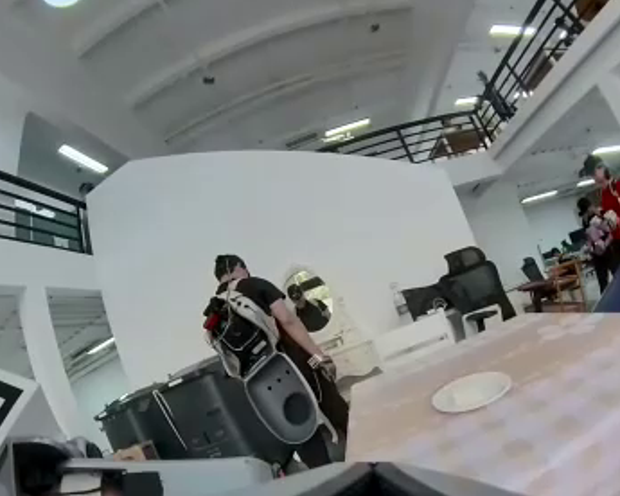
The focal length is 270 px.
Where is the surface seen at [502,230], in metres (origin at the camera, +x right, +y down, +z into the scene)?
(3.373, -0.483, 4.213)

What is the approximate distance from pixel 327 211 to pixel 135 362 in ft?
8.03

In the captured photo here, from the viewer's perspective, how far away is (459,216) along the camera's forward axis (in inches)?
93.67

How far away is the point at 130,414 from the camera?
5.760 ft

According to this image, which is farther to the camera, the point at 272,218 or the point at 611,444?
the point at 272,218

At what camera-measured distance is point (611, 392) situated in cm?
17.4

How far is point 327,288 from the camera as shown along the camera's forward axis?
2.38m

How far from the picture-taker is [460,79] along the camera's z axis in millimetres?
4931

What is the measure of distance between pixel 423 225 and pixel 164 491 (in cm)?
257.9

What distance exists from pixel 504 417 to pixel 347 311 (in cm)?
205.8

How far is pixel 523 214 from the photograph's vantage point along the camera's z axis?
417.4 cm

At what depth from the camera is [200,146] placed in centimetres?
627.6

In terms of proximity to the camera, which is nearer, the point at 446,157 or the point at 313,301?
the point at 313,301

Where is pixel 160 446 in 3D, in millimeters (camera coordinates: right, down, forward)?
(-1228, 1392, 1660)

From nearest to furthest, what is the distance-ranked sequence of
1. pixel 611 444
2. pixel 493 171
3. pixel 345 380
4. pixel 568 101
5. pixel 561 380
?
pixel 611 444 < pixel 561 380 < pixel 345 380 < pixel 568 101 < pixel 493 171

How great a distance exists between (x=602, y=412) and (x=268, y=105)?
6.66 meters

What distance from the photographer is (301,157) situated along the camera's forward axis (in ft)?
9.02
